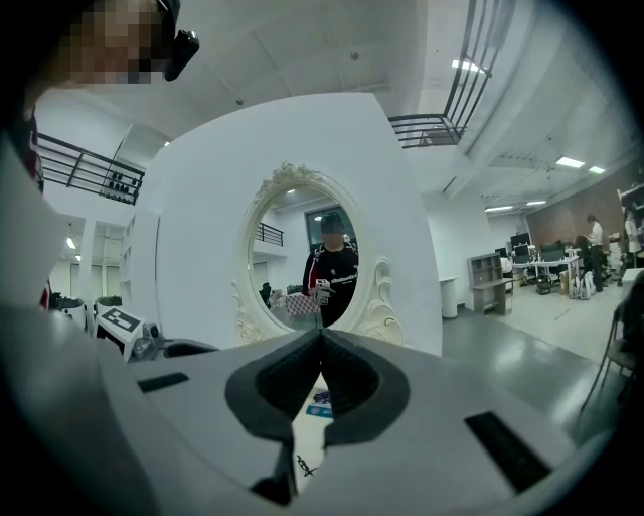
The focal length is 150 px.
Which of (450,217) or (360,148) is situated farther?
(450,217)

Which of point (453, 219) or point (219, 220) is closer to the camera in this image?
point (219, 220)

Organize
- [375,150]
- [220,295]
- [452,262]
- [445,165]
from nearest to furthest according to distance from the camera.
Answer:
[375,150]
[220,295]
[445,165]
[452,262]

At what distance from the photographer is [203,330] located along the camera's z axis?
25.37 inches

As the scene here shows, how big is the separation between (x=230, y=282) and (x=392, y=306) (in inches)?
25.40

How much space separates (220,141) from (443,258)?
12.283 ft

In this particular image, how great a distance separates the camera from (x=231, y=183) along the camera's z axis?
0.662 m

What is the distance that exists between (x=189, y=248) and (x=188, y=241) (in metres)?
0.051

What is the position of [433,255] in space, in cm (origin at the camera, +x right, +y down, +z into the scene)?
(36.2, -0.2, 43.3)

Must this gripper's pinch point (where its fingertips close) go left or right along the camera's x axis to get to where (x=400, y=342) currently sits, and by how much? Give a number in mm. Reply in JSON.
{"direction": "right", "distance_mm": 243}

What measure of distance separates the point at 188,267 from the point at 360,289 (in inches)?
37.37

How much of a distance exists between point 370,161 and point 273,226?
0.463 metres

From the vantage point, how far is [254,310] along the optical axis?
0.556 m

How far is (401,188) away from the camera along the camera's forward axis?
47.1 centimetres

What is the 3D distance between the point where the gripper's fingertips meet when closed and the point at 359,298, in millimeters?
362

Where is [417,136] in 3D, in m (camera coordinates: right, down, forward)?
(1.641, -2.074, 1.974)

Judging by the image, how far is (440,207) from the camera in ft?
8.942

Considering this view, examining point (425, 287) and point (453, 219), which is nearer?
point (425, 287)

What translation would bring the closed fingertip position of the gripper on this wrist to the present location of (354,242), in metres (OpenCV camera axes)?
(0.112, -0.098, 0.379)

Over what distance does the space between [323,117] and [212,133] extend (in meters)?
0.947

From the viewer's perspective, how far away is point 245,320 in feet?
1.846

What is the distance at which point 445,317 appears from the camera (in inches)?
89.22

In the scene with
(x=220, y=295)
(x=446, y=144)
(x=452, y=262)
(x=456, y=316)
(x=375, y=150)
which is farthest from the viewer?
(x=452, y=262)

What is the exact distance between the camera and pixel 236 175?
65.9 cm

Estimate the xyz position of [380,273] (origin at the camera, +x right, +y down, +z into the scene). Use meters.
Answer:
(0.173, 0.052, 0.432)

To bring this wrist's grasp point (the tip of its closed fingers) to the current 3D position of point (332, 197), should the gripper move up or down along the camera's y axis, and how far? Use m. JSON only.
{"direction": "up", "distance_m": 0.260}

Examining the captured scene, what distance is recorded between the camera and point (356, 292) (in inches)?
17.66
